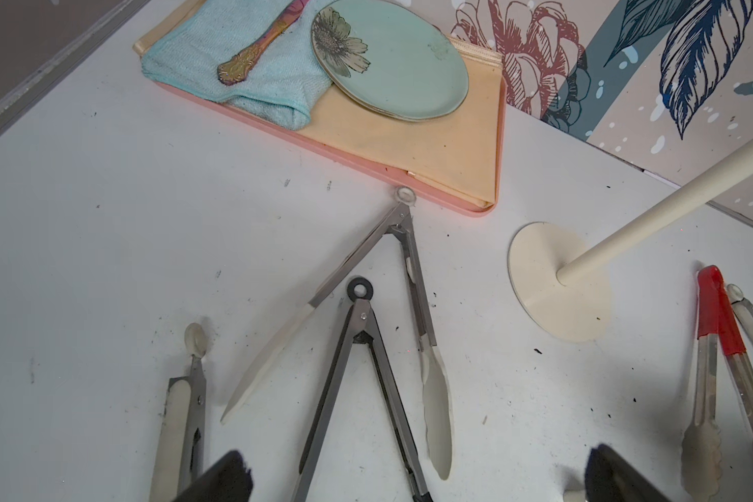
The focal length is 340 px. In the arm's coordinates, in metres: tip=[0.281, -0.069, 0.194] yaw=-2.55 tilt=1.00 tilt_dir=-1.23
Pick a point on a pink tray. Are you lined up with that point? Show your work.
Pink tray: at (391, 174)
Going straight down, the gripper lands at: (321, 466)
Error right in the image ≈ 0.041 m
Error up in the image ≈ 0.256 m
Image right, in the arm's axes = (cos(yaw), sin(yaw)) = (cos(-2.55), sin(-2.55)) = (-0.830, -0.558)
Image up, in the arm's axes = (-sin(yaw), cos(yaw)) = (0.558, -0.830)
Move = error right × image right + error up × image up = 0.041 × (-0.830, -0.558) + 0.256 × (0.558, -0.830) = (0.109, -0.235) m
Goal = tip + move = (0.281, -0.069) + (0.109, -0.235) = (0.390, -0.304) m
Distance to move = √(0.109² + (-0.235)²) = 0.259 m
Lined up (within 0.02 m)? 0.259 ≥ 0.02, so no
